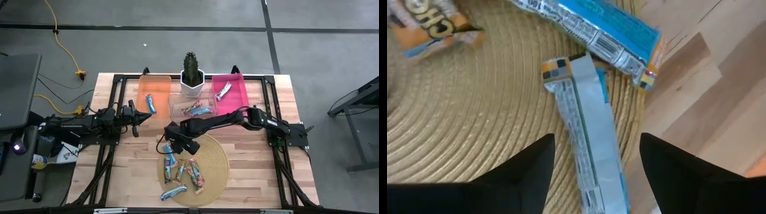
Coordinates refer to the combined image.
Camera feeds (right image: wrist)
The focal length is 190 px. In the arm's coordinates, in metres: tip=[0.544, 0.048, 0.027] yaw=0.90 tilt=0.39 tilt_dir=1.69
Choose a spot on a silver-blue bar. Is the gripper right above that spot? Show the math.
Silver-blue bar: at (588, 127)
Where the gripper would land: (596, 138)
Offset right in the image ~ -0.005 m
Offset up in the image ~ 0.008 m
Image right, in the arm's axes = (cos(yaw), sin(yaw)) = (cos(0.90), sin(0.90)) = (0.622, 0.783)
Image up, in the arm's axes = (-sin(yaw), cos(yaw)) = (-0.783, 0.622)
Move = offset right * image right + offset up * image up = -0.005 * (0.622, 0.783) + 0.008 * (-0.783, 0.622) = (-0.009, 0.001) m
New position = tip + move = (0.544, 0.048) + (-0.009, 0.001) = (0.535, 0.049) m
Distance to move = sqrt((-0.009)**2 + 0.001**2) = 0.009 m
Lined up (within 0.02 m)? 0.009 < 0.02, so yes
